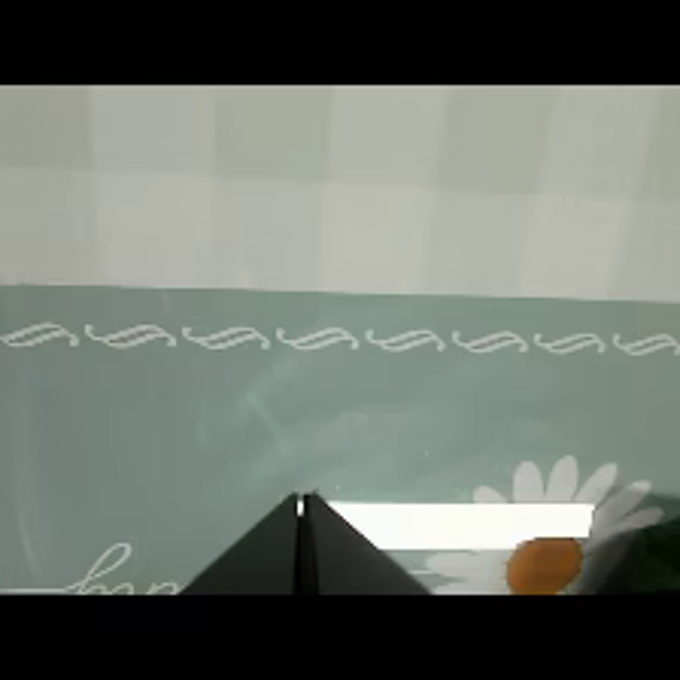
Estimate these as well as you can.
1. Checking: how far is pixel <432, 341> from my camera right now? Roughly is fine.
about 12 in
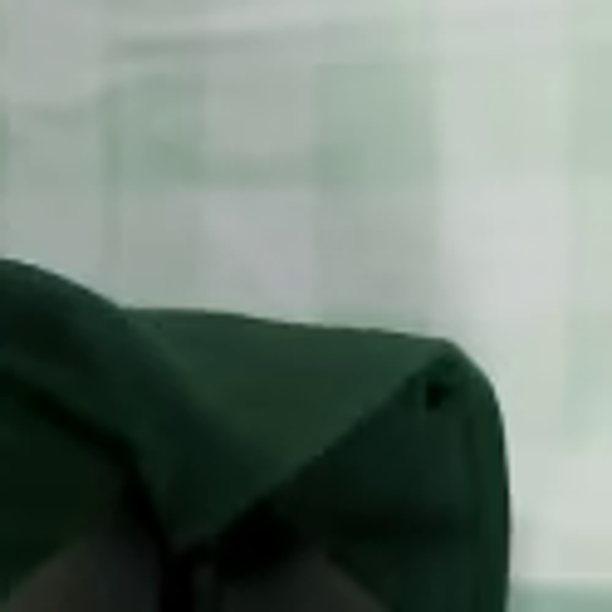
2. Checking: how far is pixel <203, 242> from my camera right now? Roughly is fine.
about 15 in
